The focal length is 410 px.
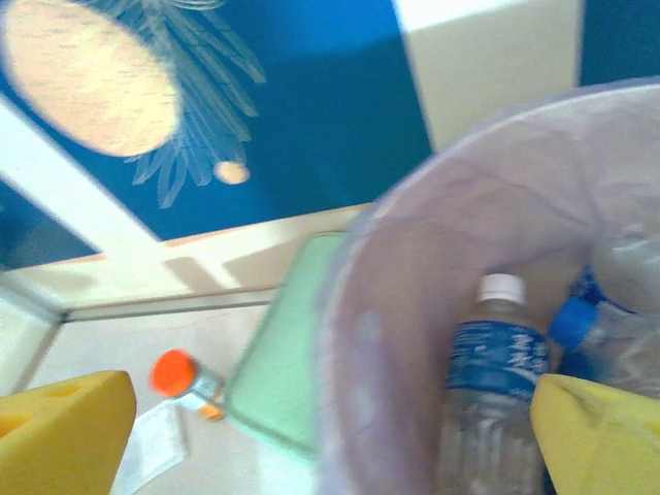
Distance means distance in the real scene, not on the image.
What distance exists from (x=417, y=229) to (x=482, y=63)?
0.605 ft

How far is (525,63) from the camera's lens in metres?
0.324

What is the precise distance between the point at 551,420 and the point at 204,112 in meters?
0.403

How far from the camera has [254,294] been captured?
658 millimetres

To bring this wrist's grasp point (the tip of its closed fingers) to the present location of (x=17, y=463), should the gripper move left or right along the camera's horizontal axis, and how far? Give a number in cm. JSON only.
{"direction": "left", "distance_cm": 4.9}

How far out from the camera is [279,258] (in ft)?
1.952

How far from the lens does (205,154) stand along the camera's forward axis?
1.480 feet

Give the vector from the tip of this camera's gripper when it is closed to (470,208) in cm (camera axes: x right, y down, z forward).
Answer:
(8.7, -5.8, 15.6)

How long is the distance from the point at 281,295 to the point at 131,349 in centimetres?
34.1

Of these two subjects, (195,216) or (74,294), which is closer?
(195,216)

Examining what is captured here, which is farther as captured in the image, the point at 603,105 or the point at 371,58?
the point at 371,58

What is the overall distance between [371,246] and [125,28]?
30.3 cm

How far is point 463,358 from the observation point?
0.874 feet

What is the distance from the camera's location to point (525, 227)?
0.273 metres

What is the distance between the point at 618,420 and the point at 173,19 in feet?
1.275

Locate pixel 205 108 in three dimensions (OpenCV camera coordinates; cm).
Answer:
(-12.2, -13.8, 40.3)

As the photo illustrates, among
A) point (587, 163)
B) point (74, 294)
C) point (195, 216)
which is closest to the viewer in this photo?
point (587, 163)

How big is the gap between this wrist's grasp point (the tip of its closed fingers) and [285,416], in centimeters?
33.3

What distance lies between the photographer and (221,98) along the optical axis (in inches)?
15.36

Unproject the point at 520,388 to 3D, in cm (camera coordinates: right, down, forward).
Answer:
(11.7, 8.5, 24.4)

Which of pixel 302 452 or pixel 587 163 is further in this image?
pixel 302 452

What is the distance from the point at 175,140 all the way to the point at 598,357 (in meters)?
0.430

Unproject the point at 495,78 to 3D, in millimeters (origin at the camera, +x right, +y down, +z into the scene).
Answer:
(141, -142, 338)

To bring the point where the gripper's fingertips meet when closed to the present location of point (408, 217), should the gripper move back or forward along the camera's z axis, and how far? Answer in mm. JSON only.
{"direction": "forward", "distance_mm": 134}

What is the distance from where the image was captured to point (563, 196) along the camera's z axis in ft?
0.837

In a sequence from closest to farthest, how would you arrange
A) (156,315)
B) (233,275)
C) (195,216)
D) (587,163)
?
1. (587,163)
2. (195,216)
3. (233,275)
4. (156,315)

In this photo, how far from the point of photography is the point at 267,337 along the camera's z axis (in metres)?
0.464
